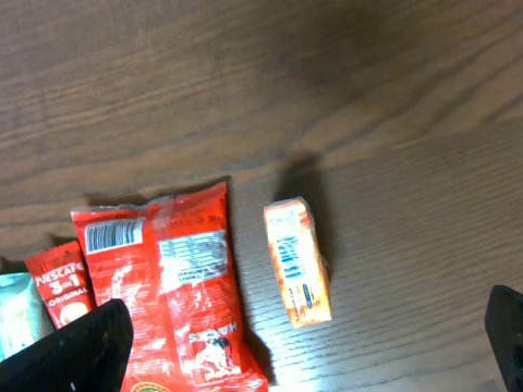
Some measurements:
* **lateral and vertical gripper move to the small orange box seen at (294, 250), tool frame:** 0.1 inches to the left and 1.8 inches down.
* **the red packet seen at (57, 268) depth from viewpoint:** 9.8 inches.
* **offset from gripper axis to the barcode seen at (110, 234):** 5.0 inches to the left and 2.0 inches down.
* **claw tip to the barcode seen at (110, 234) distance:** 7.5 inches.
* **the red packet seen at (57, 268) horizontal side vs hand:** Left.
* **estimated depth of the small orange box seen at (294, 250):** 8.2 inches.
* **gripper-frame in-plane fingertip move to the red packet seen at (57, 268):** 6.8 inches to the left and 3.2 inches down.
